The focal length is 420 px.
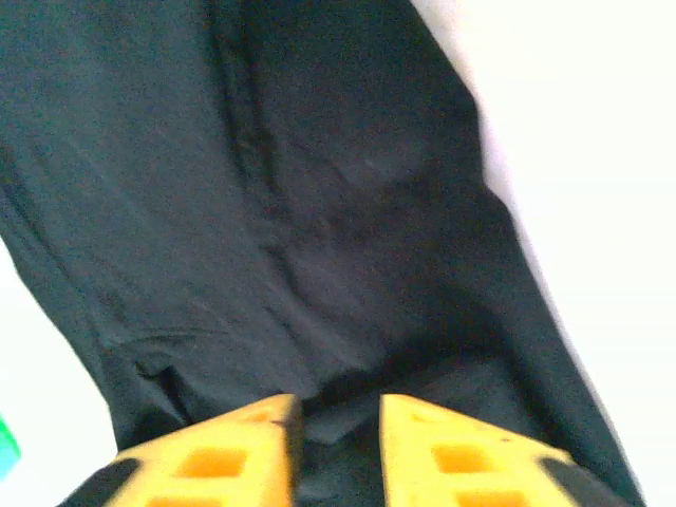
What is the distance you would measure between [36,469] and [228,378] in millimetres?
382

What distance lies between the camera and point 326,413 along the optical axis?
0.549ft

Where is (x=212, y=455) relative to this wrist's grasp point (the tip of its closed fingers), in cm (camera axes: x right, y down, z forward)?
(-2.2, -0.1, -2.1)

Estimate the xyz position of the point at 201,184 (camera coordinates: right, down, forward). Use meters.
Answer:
(-0.049, -0.027, 0.150)

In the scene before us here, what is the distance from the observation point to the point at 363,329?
0.149 m

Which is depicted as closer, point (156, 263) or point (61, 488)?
point (156, 263)

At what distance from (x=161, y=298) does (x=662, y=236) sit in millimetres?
189

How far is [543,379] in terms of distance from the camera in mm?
126

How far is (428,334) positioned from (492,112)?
7.2 cm

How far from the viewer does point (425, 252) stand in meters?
0.128

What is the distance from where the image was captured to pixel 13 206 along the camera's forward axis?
25.2 cm

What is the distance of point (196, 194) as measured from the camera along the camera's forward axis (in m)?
0.153

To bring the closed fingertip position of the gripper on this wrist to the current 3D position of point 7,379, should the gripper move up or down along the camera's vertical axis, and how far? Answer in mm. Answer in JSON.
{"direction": "down", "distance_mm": 78}

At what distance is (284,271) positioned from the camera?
0.149 meters

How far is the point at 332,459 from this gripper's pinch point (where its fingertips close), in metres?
0.080

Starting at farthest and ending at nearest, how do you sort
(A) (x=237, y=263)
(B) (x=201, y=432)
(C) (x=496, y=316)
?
(A) (x=237, y=263)
(C) (x=496, y=316)
(B) (x=201, y=432)

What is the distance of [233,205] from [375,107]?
0.060m

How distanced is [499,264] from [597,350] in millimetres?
37

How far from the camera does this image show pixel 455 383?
0.136 metres

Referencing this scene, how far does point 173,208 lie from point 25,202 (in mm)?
141

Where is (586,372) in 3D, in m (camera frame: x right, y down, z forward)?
(0.073, 0.034, 0.122)

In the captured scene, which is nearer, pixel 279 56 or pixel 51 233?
pixel 279 56

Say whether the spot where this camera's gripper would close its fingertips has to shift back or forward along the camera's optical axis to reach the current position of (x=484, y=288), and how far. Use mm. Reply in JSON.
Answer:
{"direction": "forward", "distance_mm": 31}

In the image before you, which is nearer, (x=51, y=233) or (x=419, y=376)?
(x=419, y=376)

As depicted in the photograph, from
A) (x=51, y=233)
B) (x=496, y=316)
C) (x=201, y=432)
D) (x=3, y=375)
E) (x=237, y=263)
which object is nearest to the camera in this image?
(x=201, y=432)

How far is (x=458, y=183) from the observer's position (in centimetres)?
11.6

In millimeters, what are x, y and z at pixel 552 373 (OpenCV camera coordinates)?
(65, 35, 124)
